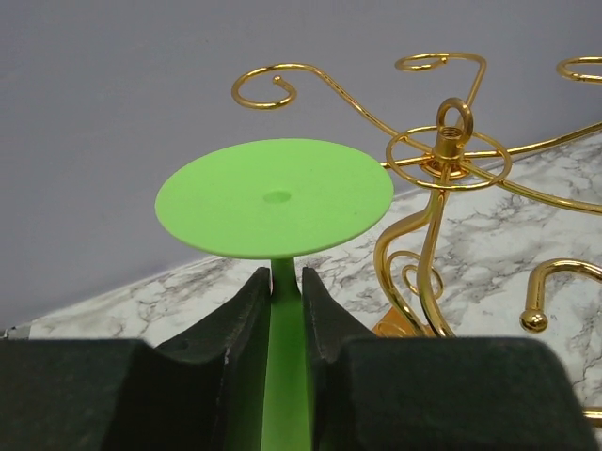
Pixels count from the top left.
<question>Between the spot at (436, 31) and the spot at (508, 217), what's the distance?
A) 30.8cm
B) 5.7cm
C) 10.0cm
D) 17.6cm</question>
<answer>A)</answer>
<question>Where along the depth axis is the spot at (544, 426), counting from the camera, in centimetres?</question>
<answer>2.9cm</answer>
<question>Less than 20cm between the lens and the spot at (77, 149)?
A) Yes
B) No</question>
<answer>B)</answer>
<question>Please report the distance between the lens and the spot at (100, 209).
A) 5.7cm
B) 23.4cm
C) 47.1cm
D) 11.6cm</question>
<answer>C)</answer>
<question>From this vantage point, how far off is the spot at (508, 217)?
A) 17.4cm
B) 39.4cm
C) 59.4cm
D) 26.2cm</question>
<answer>C)</answer>
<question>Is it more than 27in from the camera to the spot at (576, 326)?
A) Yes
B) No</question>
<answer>B)</answer>
